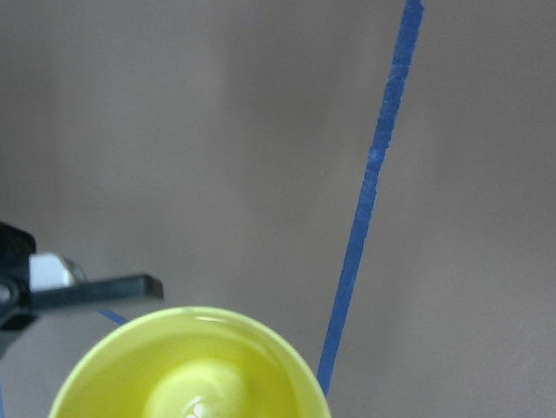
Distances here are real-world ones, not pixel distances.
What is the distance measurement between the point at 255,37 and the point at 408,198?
126mm

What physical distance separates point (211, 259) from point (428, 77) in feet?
0.64

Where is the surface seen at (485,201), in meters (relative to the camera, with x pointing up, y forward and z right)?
(0.004, 0.247, 0.105)

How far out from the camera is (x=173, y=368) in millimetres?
179

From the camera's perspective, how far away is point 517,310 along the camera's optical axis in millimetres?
257

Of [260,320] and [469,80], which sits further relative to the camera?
[260,320]

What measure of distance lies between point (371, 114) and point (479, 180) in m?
0.06

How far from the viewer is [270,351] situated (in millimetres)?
161

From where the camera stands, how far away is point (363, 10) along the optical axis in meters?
0.25

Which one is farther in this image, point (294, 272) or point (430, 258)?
point (294, 272)

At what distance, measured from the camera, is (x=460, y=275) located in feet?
0.87

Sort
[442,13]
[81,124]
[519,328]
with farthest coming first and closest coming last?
1. [81,124]
2. [519,328]
3. [442,13]

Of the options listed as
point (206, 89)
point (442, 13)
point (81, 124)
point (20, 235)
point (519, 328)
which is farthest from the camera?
point (81, 124)

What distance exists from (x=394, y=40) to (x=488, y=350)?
175 mm

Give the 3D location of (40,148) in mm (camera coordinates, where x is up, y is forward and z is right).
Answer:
(51, 413, -203)

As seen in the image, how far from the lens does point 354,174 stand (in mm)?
277

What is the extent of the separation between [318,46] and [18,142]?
0.985ft

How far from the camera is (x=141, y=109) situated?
0.34 m

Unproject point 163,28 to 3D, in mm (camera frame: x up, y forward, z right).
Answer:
(116, 310, -74)

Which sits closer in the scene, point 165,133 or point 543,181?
point 543,181

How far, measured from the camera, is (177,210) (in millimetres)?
356

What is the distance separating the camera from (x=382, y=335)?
30.4 centimetres

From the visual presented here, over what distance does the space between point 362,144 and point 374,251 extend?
64 millimetres
